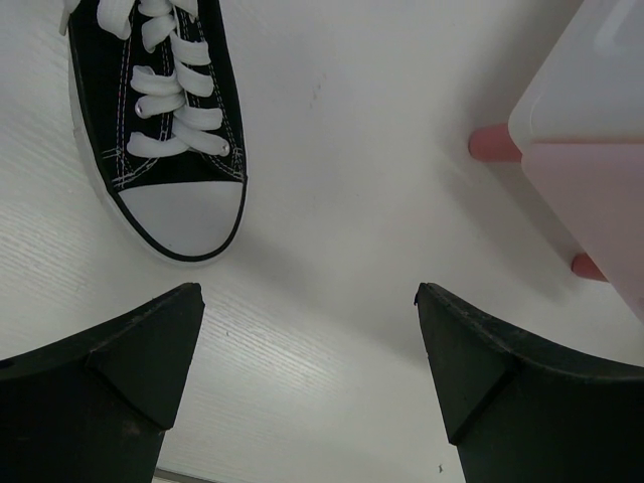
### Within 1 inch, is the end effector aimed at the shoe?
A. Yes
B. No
B. No

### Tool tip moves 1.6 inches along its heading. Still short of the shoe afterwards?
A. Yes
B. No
A. Yes

